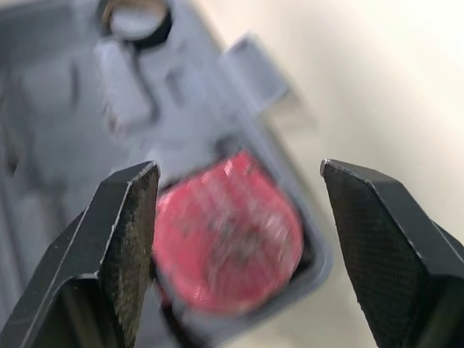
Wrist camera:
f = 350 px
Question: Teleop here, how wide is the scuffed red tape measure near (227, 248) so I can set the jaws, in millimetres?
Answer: About 60 millimetres

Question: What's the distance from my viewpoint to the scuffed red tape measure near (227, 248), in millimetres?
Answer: About 139 millimetres

